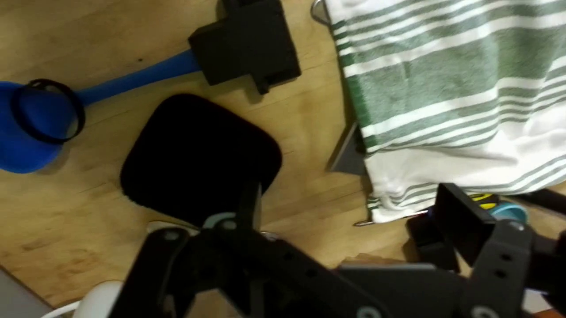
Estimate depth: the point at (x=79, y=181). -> 0.378 metres.
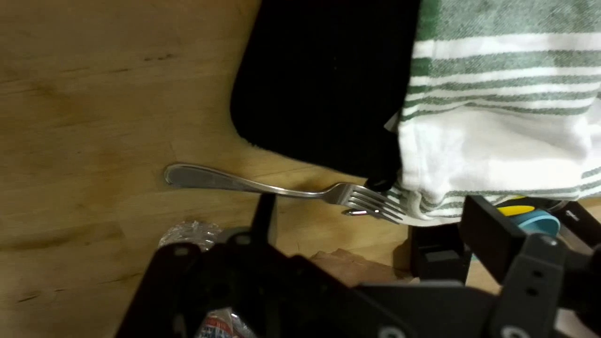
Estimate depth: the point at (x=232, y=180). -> 0.283 metres.
